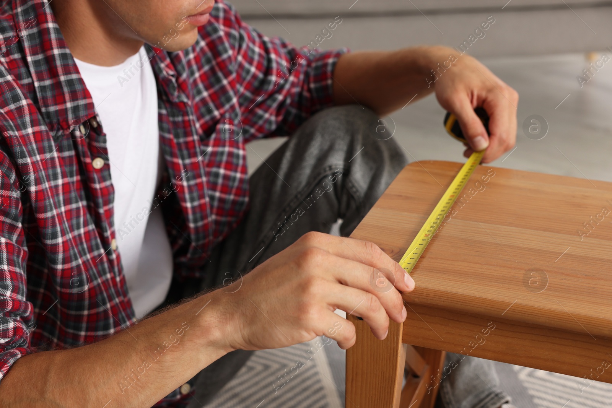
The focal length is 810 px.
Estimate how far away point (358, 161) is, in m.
1.17
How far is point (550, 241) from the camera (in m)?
0.92
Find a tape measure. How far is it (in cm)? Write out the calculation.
Position in the image: (447, 194)
Edge pixels: (408, 273), (482, 109)
Size in pixels = sqrt((482 - 408)^2 + (273 - 109)^2) = 180 px
Real size ≈ 21.8 cm
Distance from the camera = focal length * real size / size in pixels = 810 * 21.8 / 180 = 98.1 cm
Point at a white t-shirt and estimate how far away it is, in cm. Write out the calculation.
Position in the image: (133, 174)
Edge pixels: (121, 65), (152, 309)
Size in pixels = sqrt((152 - 121)^2 + (309 - 65)^2) = 246 px
Real size ≈ 36.3 cm
Distance from the camera = focal length * real size / size in pixels = 810 * 36.3 / 246 = 119.5 cm
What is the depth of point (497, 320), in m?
0.83
